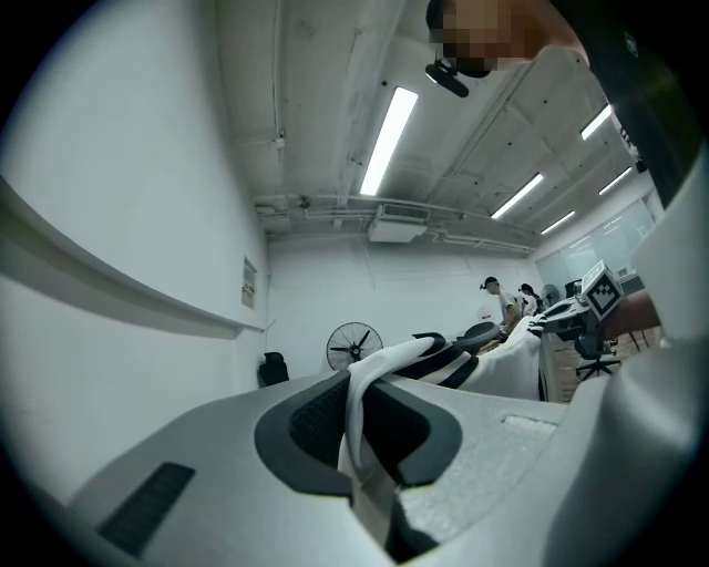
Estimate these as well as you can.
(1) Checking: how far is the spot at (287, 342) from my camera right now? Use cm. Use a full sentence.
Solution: The distance between the lens and the spot at (287, 342) is 232.3cm.
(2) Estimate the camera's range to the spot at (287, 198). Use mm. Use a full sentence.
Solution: Along the camera's viewing axis, the spot at (287, 198) is 2112mm out.
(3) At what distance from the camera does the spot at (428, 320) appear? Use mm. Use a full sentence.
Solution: The depth of the spot at (428, 320) is 2998mm.
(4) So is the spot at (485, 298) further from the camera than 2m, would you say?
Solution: yes
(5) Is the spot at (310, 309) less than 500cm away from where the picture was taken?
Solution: yes
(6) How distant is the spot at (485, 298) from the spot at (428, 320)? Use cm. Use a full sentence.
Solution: Measured in 3D, the distance from the spot at (428, 320) to the spot at (485, 298) is 198.3cm.
